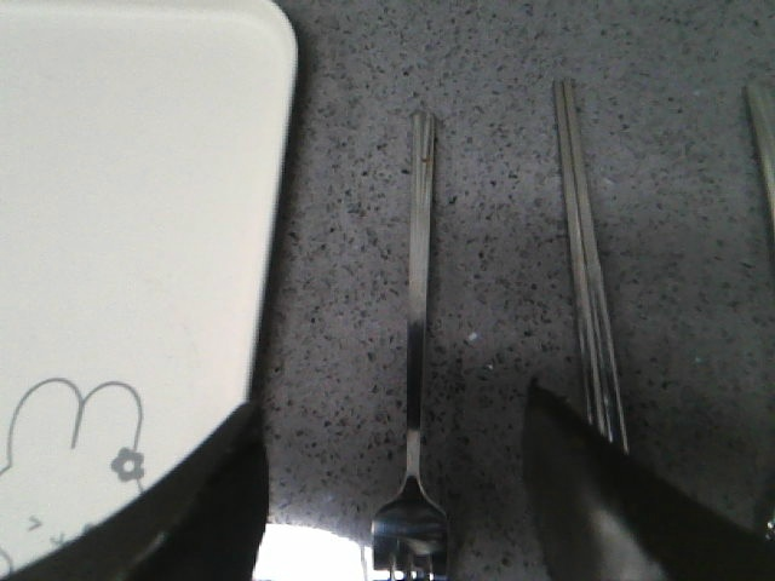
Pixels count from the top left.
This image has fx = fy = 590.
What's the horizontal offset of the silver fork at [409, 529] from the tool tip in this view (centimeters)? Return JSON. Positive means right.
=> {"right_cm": 0.5}
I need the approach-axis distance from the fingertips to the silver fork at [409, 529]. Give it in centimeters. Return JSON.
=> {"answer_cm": 5.1}
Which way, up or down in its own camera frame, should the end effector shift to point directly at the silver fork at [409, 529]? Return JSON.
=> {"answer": "down"}
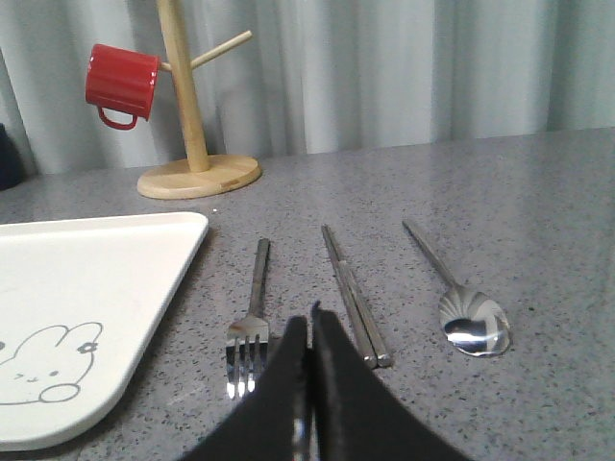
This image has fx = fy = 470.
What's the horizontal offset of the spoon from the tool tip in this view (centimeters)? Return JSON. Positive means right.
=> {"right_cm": 9.0}
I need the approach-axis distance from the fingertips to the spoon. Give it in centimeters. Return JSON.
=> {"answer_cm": 13.1}
